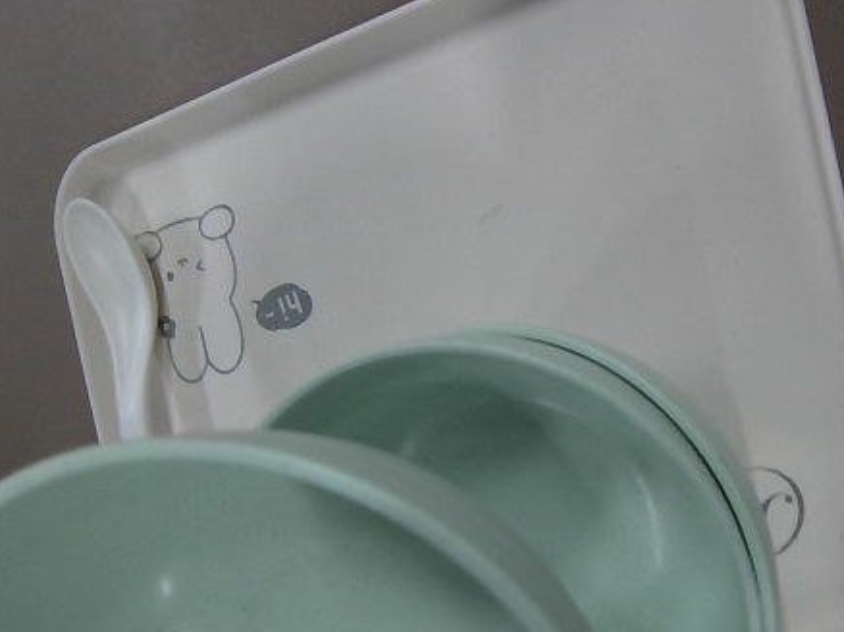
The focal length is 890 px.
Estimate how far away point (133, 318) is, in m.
0.346
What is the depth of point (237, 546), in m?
0.192
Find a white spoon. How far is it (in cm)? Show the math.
Position in the image: (108, 264)
Edge pixels: (91, 200), (146, 393)
Size in pixels = sqrt((146 - 91)^2 + (393 - 200)^2) = 201 px
True size ≈ 7.7 cm
Distance = focal length * true size / size in pixels = 890 * 7.7 / 201 = 34.1 cm
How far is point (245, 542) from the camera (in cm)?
19.2
